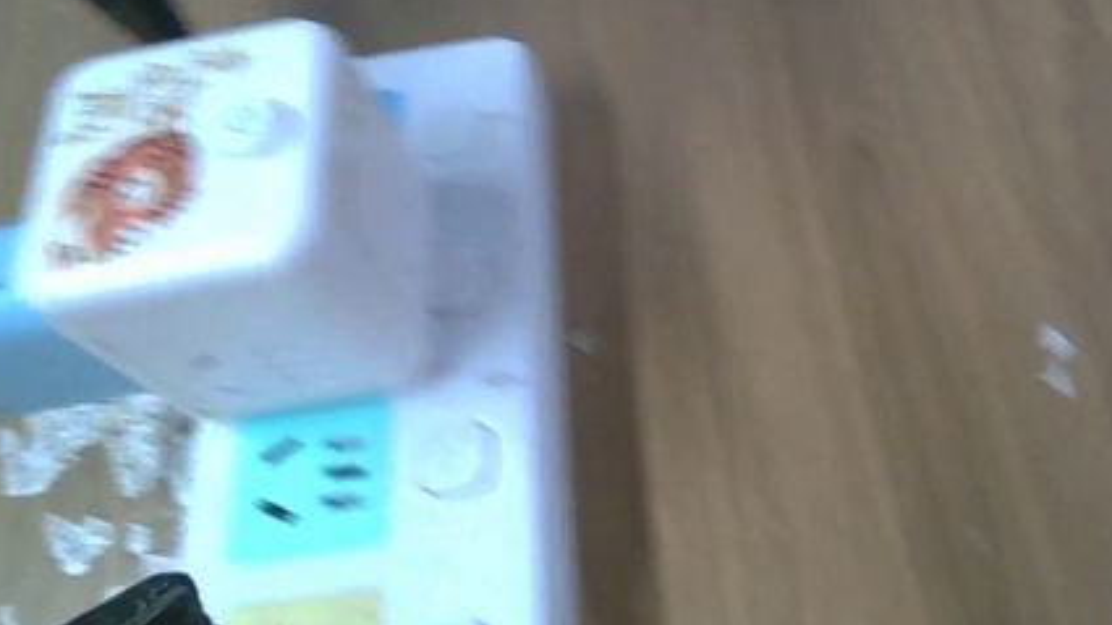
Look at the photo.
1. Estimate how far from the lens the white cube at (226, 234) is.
~170 millimetres
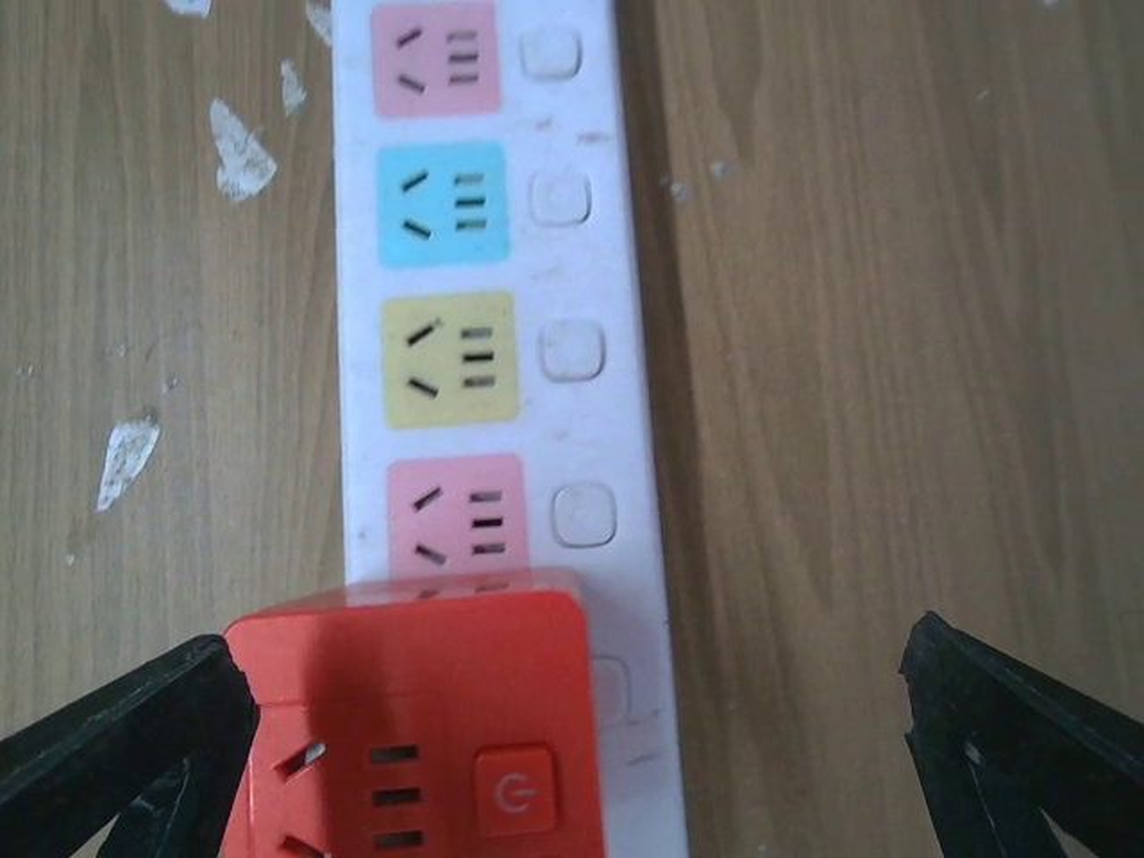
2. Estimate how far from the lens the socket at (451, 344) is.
~177 millimetres
